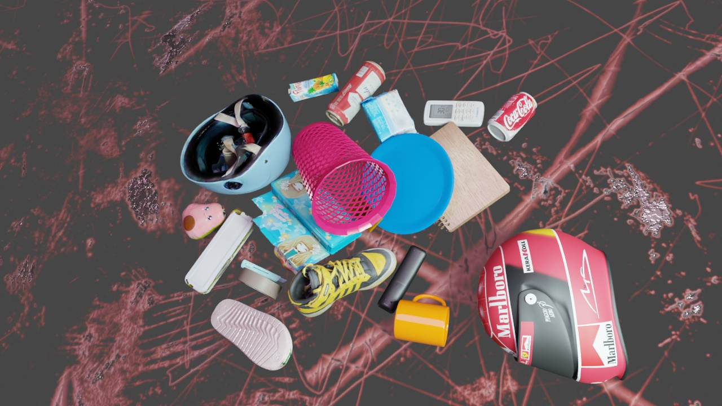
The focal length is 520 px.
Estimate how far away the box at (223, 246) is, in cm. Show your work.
Edge pixels: (246, 214), (193, 289)
Actual size across the line of sight ≈ 21.4 cm
Apparent size = sqrt((246 - 193)^2 + (289 - 214)^2) = 92 px
Distance = focal length * actual size / apparent size = 520 * 21.4 / 92 = 121.0 cm
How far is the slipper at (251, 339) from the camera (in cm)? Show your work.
Edge pixels: (219, 302), (288, 360)
Actual size across the line of sight ≈ 19.1 cm
Apparent size = sqrt((288 - 219)^2 + (360 - 302)^2) = 90 px
Distance = focal length * actual size / apparent size = 520 * 19.1 / 90 = 110.4 cm
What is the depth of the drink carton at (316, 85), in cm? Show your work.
Edge pixels: (288, 94), (338, 81)
Actual size across the line of sight ≈ 13.0 cm
Apparent size = sqrt((338 - 288)^2 + (94 - 81)^2) = 52 px
Distance = focal length * actual size / apparent size = 520 * 13.0 / 52 = 130.0 cm
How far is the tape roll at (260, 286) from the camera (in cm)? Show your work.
Edge pixels: (240, 272), (279, 293)
Actual size across the line of sight ≈ 9.6 cm
Apparent size = sqrt((279 - 240)^2 + (293 - 272)^2) = 44 px
Distance = focal length * actual size / apparent size = 520 * 9.6 / 44 = 113.5 cm
